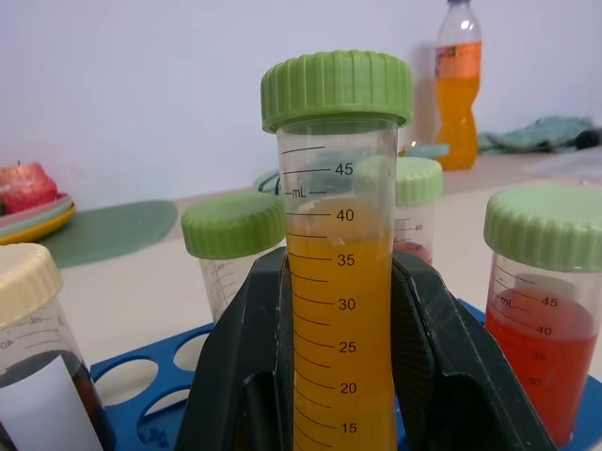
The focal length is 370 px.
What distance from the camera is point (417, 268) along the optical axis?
0.082 m

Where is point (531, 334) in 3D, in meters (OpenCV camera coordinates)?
(0.065, 0.031, 0.105)

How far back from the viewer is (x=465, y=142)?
0.559 metres

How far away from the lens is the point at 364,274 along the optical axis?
0.079 m

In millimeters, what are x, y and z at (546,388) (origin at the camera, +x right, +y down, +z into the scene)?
(72, 48, 109)

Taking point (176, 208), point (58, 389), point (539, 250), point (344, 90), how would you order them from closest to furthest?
1. point (344, 90)
2. point (539, 250)
3. point (58, 389)
4. point (176, 208)

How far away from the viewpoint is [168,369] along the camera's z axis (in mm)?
164

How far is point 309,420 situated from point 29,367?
0.084m

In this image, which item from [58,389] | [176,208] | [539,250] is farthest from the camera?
[176,208]

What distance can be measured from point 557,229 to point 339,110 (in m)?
0.062

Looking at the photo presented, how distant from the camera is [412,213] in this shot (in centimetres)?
14.6

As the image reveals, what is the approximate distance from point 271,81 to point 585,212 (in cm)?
8.5

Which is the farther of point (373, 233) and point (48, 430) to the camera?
point (48, 430)

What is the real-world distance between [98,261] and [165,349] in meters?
0.265

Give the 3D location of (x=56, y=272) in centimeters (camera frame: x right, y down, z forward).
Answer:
(-8.0, 1.5, 12.0)

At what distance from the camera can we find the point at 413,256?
0.088 metres

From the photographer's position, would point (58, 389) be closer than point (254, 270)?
No

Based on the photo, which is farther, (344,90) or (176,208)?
(176,208)

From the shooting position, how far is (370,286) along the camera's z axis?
0.263 ft

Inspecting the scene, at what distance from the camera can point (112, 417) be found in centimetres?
14.4

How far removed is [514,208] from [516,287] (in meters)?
0.022

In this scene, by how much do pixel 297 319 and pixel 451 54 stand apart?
545 mm

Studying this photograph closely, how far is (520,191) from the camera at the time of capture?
0.111m
